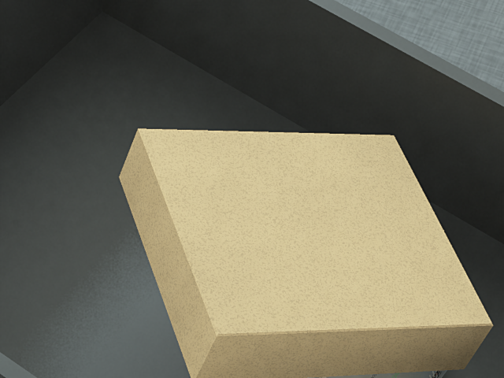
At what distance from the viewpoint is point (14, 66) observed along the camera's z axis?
992 millimetres

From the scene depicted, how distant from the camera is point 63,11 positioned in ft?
3.308

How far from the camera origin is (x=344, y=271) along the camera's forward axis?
78.7 centimetres

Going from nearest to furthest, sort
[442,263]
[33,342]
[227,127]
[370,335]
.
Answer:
[370,335] → [442,263] → [33,342] → [227,127]

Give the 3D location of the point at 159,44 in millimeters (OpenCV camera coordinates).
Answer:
(-61, -96, 1036)

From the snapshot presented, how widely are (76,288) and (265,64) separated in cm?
18.4

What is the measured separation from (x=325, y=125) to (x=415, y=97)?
0.091 meters

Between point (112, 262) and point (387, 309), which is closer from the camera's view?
point (387, 309)

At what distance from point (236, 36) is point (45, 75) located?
0.134 m

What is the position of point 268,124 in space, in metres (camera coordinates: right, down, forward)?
(0.010, -0.041, 0.998)

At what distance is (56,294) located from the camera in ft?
3.017

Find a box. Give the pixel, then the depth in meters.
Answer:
(298, 255), 0.784 meters

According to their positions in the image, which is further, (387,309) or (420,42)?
(420,42)

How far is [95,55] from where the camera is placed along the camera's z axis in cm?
102.9

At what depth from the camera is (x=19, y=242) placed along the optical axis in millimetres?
941

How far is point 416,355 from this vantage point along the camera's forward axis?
79.5 centimetres

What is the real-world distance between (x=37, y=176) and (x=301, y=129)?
0.555 feet

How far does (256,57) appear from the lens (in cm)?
97.6
